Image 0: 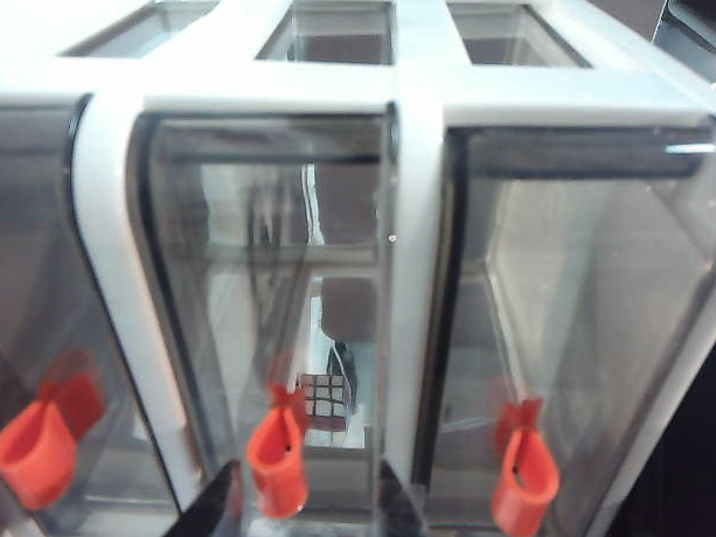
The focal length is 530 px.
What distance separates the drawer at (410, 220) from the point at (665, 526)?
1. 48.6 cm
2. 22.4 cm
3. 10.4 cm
3.
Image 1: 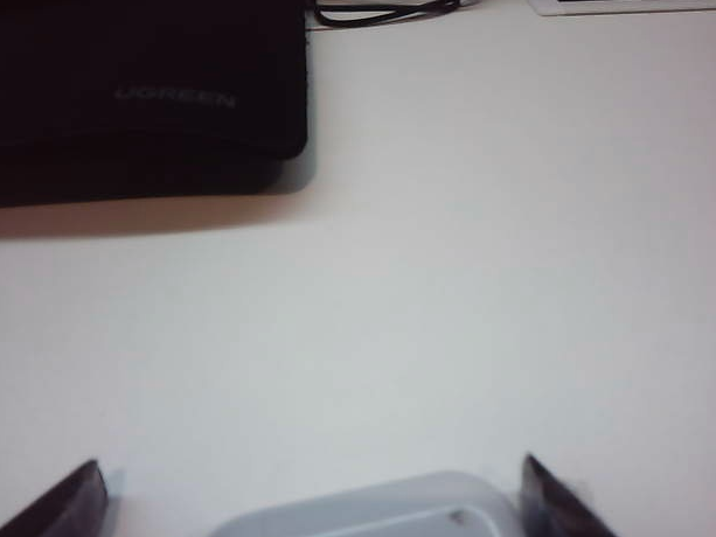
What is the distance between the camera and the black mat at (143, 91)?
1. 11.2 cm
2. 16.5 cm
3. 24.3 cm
2.
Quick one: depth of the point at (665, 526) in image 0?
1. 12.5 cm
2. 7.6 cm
1.
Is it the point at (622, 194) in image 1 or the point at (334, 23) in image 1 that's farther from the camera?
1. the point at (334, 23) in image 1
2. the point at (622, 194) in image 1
1.
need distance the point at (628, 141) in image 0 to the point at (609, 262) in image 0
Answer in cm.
2.0 cm
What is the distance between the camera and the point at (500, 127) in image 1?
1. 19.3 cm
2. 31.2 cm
1.
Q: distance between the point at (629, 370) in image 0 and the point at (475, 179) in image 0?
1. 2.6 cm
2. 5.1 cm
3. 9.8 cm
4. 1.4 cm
2.
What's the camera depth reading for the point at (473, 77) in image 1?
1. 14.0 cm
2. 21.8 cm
2.
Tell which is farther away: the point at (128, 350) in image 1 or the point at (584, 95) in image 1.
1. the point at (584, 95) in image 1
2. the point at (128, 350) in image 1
1.
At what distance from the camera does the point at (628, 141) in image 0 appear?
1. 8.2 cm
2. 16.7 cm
1.
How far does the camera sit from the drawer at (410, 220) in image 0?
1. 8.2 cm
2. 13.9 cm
1.
